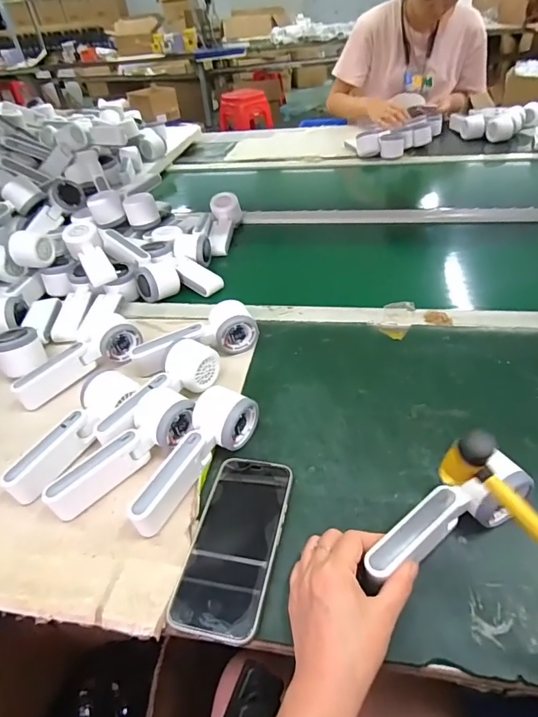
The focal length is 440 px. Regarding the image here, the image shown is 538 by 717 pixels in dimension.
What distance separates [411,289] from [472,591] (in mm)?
1752

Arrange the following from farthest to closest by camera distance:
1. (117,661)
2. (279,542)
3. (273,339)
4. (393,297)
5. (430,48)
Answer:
(393,297) → (430,48) → (117,661) → (273,339) → (279,542)

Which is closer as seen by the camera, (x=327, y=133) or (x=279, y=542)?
(x=279, y=542)

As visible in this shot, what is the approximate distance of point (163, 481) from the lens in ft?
1.396

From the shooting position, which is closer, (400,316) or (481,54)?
(400,316)

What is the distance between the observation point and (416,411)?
505mm

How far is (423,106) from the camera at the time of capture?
133.9 centimetres

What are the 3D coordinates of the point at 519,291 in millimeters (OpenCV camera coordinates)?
(1019, -275, 1762)

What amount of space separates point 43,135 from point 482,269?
1702 mm

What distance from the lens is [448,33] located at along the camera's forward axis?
1353mm

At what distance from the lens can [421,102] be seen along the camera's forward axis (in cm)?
138.6

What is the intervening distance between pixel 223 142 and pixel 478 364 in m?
1.268

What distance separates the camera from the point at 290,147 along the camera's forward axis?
1.481 m

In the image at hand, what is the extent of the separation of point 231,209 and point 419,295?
133.2 cm

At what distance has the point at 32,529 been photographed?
45.3 cm

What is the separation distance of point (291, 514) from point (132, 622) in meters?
0.161

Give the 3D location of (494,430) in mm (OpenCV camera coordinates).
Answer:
(246, 79, 478)

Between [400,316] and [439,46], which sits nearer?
[400,316]

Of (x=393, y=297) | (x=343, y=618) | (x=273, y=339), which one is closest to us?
(x=343, y=618)

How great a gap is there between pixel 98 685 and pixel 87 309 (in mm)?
675

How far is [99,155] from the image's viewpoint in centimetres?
107.2

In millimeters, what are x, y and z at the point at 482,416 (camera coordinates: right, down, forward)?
(240, 65, 491)

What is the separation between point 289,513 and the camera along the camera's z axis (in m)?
0.427
